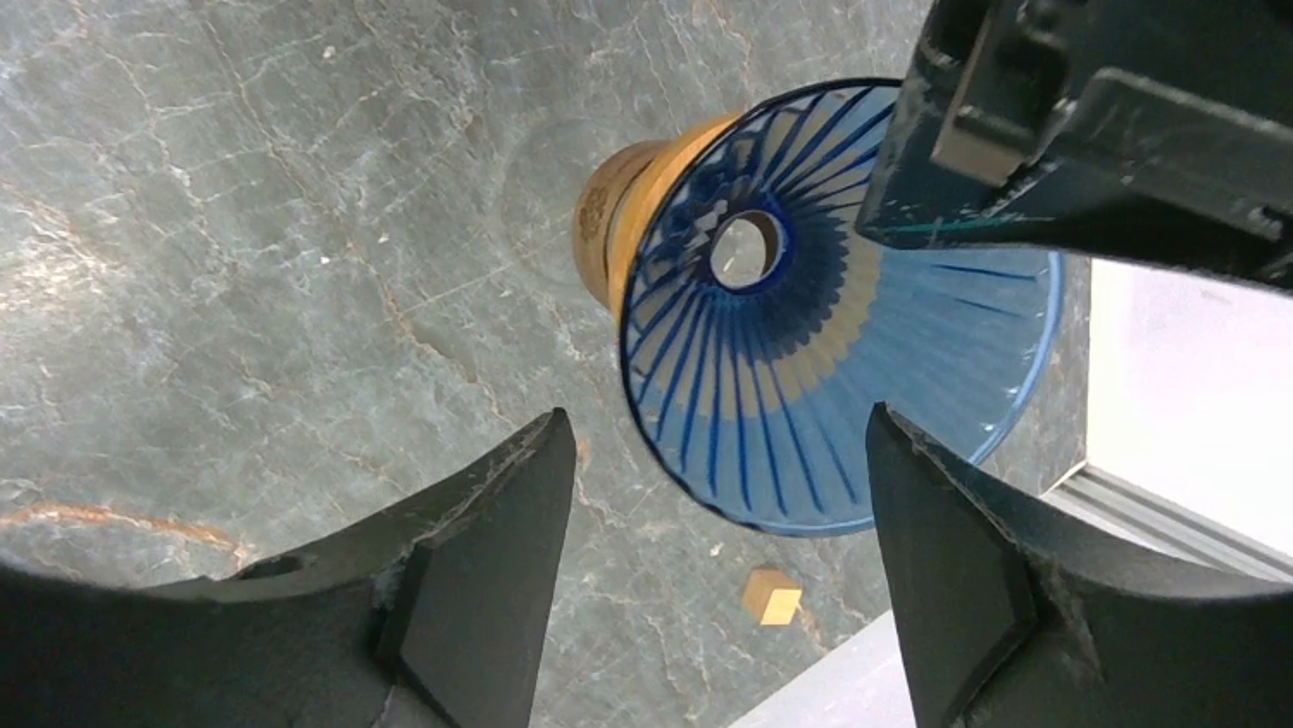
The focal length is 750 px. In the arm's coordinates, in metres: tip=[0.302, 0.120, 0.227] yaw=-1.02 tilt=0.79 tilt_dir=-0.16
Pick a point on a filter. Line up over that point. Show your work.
Filter: pixel (793, 325)
Spot straight below the gripper: (683, 400)
Offset right in the image ~ 0.045 m
Offset up in the image ~ 0.005 m
Image right, in the arm's axes = (cos(yaw), sin(yaw)) = (cos(-1.02), sin(-1.02)) = (0.523, -0.852)
Image up, in the arm's axes = (-sin(yaw), cos(yaw)) = (0.852, 0.523)
Move = offset right * image right + offset up * image up = 0.045 * (0.523, -0.852) + 0.005 * (0.852, 0.523) = (0.028, -0.036) m
New position = tip + move = (0.302, 0.120) + (0.028, -0.036) = (0.330, 0.084) m
Distance to move = sqrt(0.028**2 + (-0.036)**2) = 0.046 m
Lined up before moving (within 0.02 m)? 0.046 >= 0.02, so no
